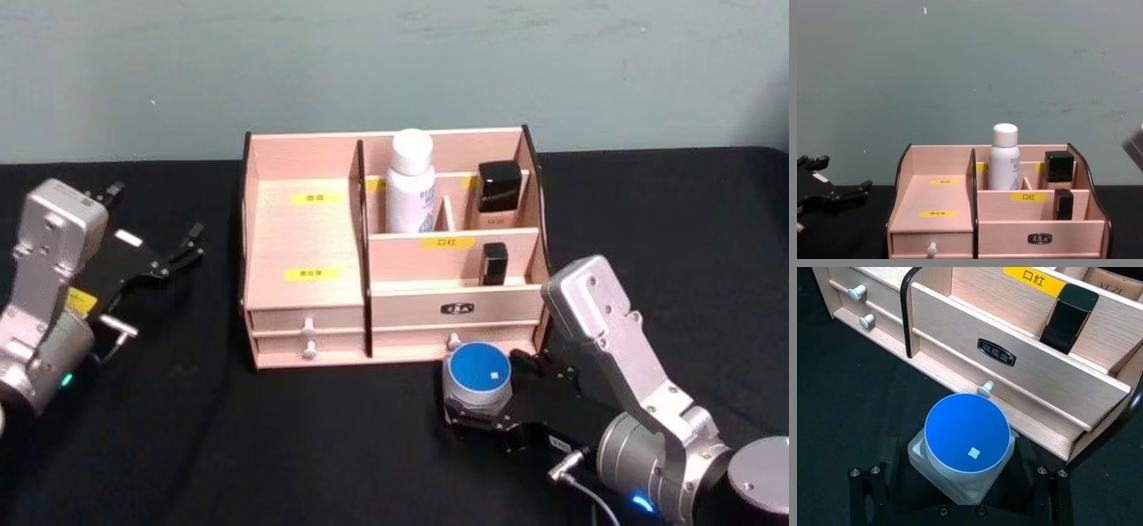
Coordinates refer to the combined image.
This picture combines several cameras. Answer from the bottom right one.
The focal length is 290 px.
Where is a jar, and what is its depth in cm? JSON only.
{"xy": [967, 441], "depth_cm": 17.5}
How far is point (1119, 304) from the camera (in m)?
0.188
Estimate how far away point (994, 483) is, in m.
0.211
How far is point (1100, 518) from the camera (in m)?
0.199
